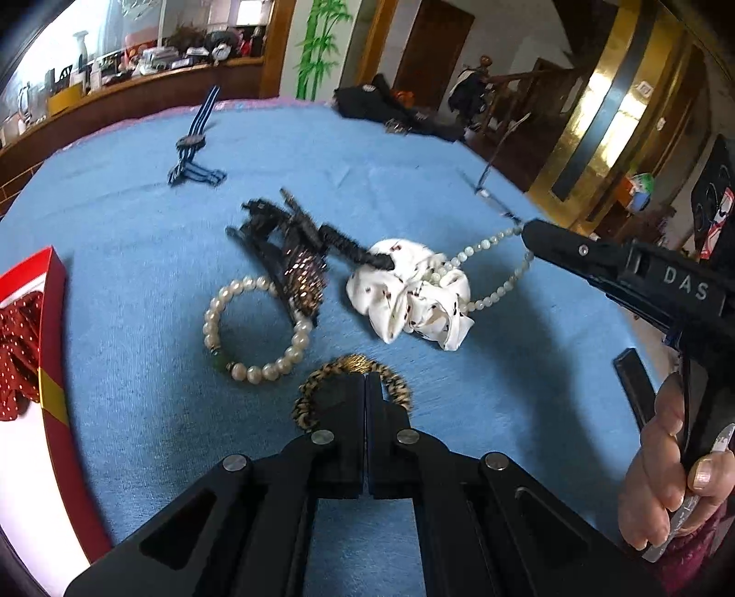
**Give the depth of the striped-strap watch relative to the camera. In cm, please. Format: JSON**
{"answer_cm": 26.7}

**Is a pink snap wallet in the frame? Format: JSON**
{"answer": false}

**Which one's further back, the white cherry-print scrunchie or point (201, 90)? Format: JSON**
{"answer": "point (201, 90)"}

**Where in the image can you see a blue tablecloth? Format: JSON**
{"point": [138, 230]}

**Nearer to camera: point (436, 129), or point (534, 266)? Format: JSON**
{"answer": "point (534, 266)"}

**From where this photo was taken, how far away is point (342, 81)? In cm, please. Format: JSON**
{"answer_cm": 66.9}

